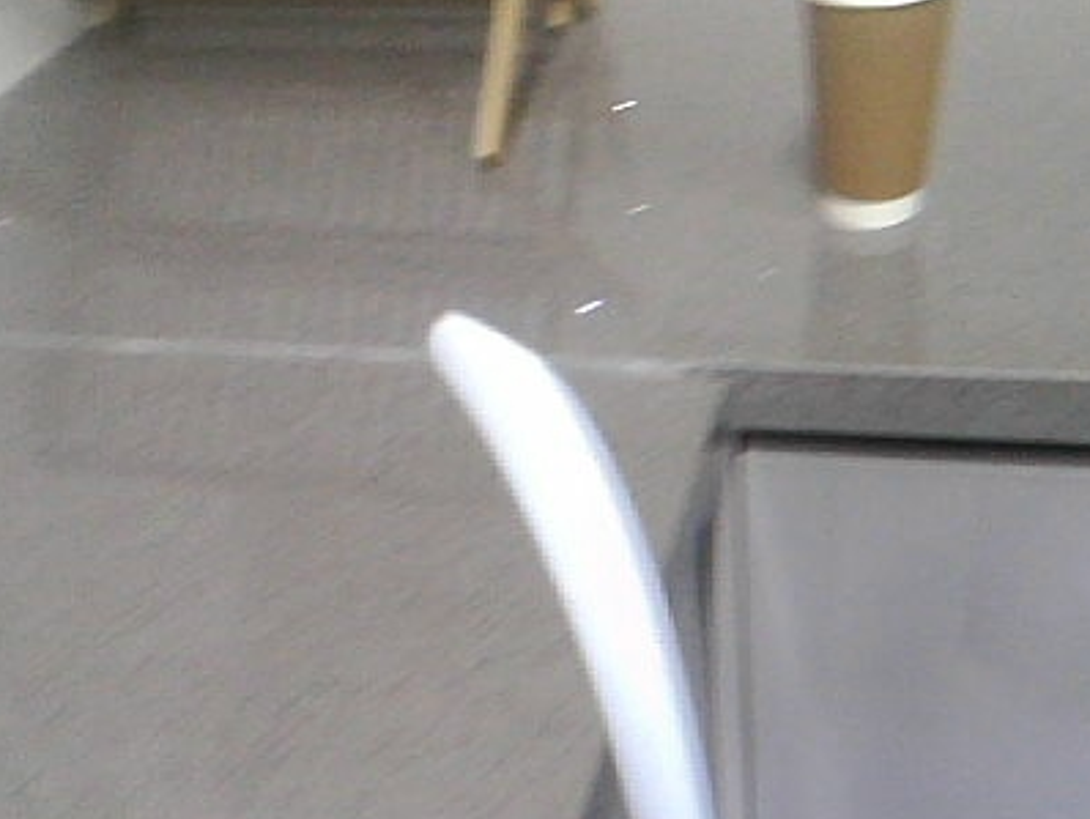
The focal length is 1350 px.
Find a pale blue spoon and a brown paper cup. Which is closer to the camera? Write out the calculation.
Pale blue spoon: pixel (614, 609), depth ~ 10.3 cm
Brown paper cup: pixel (880, 105), depth ~ 76.7 cm
Comparison: 10.3 < 76.7
Closer to the camera: pale blue spoon
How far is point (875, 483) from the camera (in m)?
0.766
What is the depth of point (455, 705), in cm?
56.7
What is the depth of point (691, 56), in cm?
105.1
